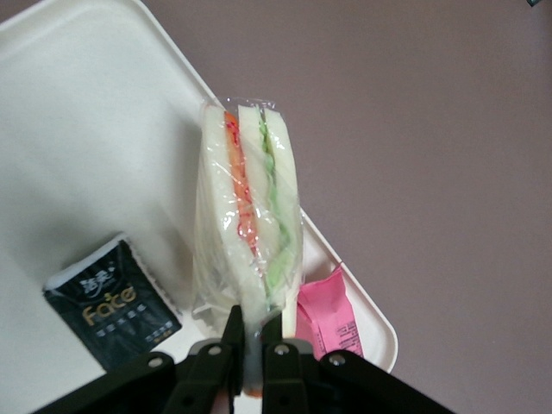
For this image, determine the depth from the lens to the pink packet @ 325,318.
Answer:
About 24.9 cm
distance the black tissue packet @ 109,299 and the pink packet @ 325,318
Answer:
About 15.0 cm
